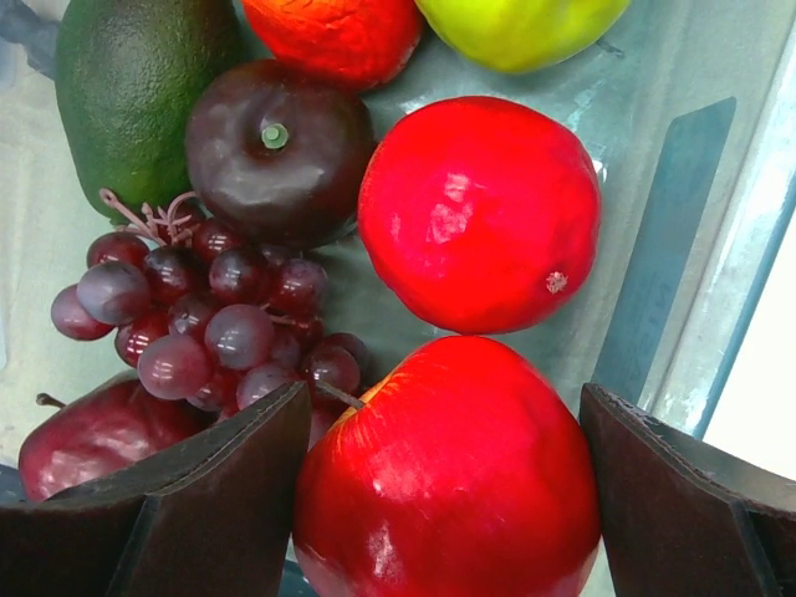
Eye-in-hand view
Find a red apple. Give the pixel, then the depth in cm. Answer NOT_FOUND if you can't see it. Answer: <453, 485>, 10.6 centimeters
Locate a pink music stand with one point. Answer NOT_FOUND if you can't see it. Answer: NOT_FOUND
